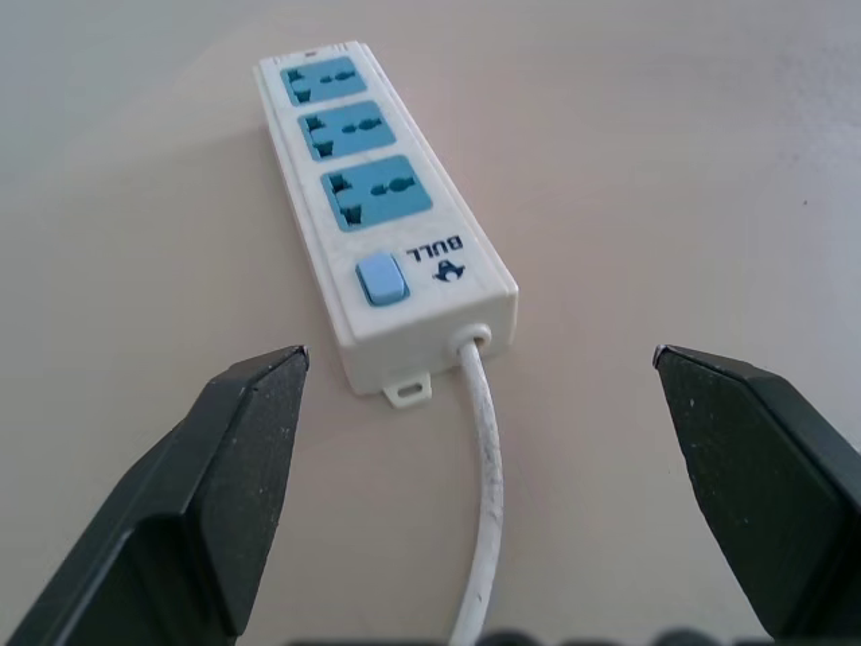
Does the power strip need a smaller clear spot on the shelf than the blue switch before the robot sets it down? Answer: no
If a sorter got both items wrong, which would it have put in the 'large' bin: the power strip or the blue switch? Answer: the blue switch
